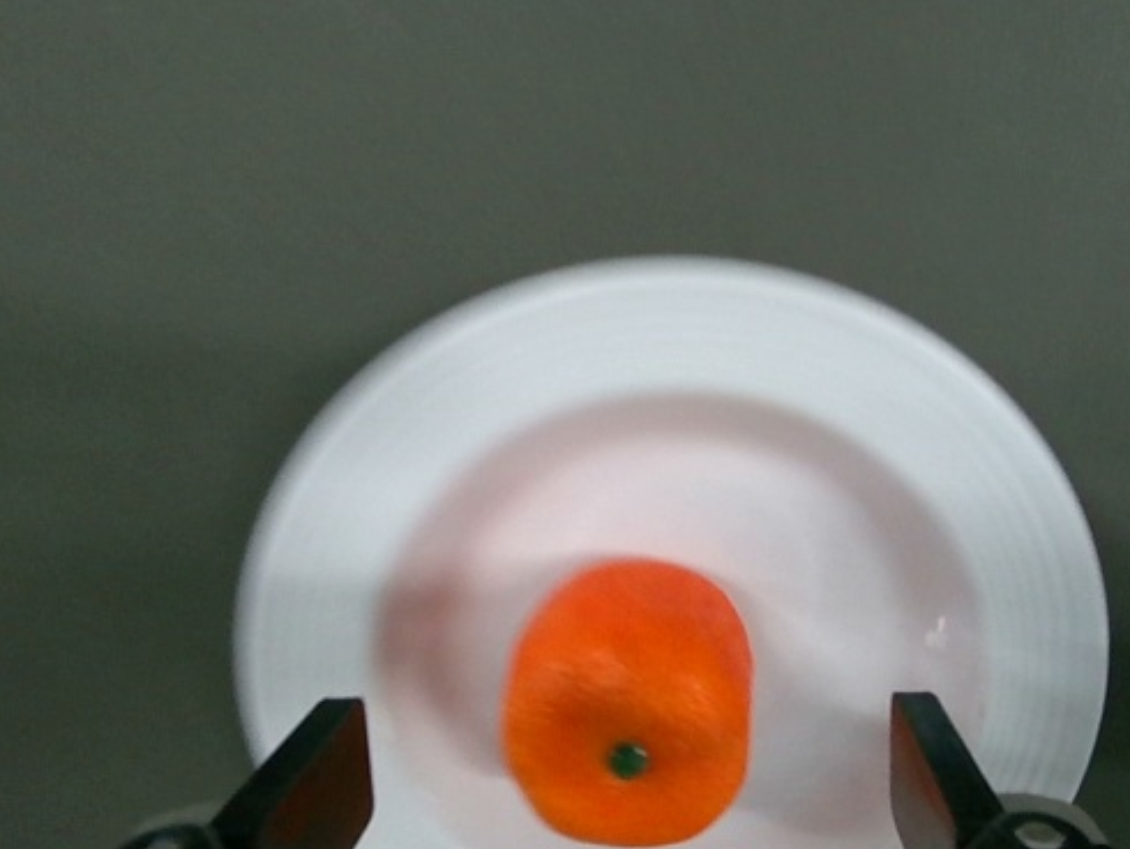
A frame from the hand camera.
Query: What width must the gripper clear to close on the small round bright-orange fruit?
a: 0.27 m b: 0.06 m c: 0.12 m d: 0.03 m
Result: b
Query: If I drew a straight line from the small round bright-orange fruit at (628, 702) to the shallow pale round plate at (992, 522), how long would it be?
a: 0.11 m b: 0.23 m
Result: a
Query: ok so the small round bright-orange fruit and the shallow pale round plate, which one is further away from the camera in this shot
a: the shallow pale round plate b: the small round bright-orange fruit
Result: a
